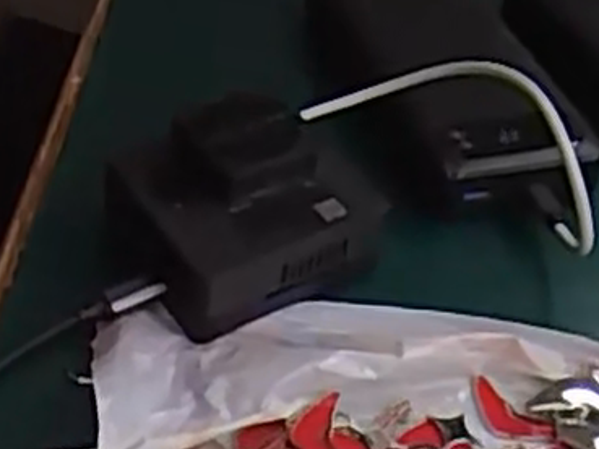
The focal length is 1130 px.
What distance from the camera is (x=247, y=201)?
38.6 centimetres

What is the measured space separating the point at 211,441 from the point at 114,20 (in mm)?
669

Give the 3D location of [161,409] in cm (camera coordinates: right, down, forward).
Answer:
(-4.1, 5.5, 33.8)

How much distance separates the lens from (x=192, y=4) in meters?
0.900

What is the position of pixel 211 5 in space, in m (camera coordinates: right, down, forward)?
(-0.069, -0.174, 0.892)

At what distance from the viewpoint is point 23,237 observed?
0.410 metres

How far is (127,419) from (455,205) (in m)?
0.168

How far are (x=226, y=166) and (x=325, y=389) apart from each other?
81 mm

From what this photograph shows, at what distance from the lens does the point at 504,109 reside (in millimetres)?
430

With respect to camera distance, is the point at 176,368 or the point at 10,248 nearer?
the point at 176,368

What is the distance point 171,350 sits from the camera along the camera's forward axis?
364mm

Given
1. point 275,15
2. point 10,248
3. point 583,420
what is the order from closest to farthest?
point 583,420 → point 10,248 → point 275,15

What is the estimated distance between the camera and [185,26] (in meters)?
0.921

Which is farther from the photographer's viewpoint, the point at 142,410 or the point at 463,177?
the point at 463,177

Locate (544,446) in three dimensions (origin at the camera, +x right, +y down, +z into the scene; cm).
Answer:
(7.5, 6.8, 35.7)

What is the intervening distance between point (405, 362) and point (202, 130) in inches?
4.02

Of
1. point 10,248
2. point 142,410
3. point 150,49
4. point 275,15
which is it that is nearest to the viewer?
point 142,410

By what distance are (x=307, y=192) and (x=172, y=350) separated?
7.3 cm

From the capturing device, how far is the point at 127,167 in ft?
1.306

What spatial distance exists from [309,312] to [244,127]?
0.067 m

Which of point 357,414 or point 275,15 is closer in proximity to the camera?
point 357,414

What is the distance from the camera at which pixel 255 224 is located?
1.270ft

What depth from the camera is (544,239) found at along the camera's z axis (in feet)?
1.417
